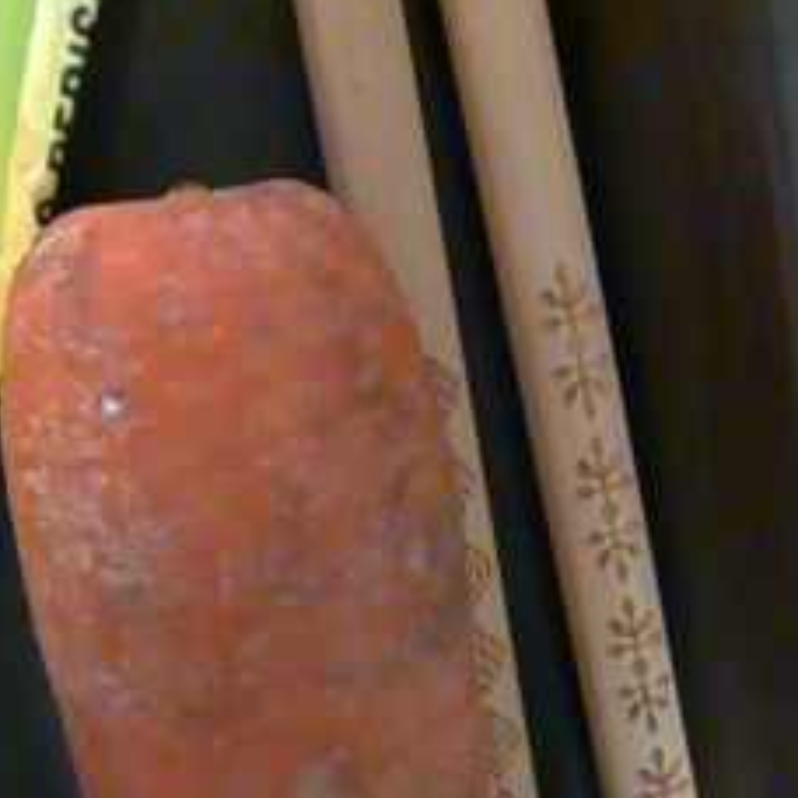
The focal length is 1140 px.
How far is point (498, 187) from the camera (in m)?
0.08
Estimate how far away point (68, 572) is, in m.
0.07
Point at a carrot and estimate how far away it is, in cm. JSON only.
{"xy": [229, 453], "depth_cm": 6.2}
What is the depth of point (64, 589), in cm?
6.6
